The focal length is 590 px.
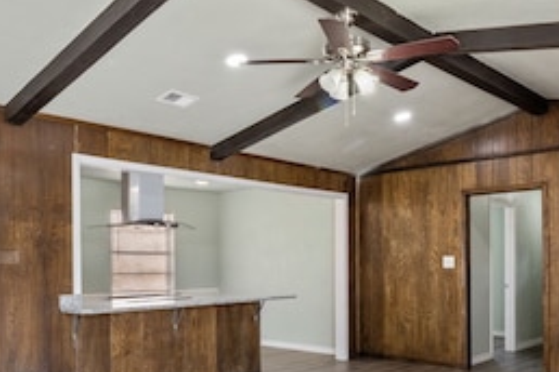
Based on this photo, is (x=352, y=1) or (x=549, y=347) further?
(x=549, y=347)

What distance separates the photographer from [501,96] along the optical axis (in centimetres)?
568

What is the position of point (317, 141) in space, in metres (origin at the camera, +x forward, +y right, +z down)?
(6.72, 0.42, -0.45)

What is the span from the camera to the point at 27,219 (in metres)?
4.89

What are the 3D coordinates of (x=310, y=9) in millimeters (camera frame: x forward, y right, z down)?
(3993, 197, -1095)

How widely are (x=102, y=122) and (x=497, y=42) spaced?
3.31 meters

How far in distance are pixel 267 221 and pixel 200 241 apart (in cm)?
128

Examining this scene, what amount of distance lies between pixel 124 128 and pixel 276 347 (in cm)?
449

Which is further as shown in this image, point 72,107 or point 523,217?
point 523,217

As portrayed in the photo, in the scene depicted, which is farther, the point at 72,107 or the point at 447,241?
the point at 447,241

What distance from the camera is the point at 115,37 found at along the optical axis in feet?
12.6

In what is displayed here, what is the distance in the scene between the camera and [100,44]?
3.90 metres

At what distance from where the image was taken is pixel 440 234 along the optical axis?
723 centimetres

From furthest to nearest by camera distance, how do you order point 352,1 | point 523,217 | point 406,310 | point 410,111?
1. point 523,217
2. point 406,310
3. point 410,111
4. point 352,1

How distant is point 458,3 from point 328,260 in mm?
5024

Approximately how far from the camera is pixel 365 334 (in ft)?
25.6

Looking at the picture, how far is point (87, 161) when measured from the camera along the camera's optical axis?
539 cm

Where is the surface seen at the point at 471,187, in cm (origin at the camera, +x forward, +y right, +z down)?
(702, 224, 6)

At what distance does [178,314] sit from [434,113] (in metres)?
3.32

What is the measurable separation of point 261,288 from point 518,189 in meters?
4.22

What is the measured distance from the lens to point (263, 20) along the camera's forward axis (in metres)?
4.09

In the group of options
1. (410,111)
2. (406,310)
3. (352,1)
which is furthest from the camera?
(406,310)

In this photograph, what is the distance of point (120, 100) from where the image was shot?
5.03 m
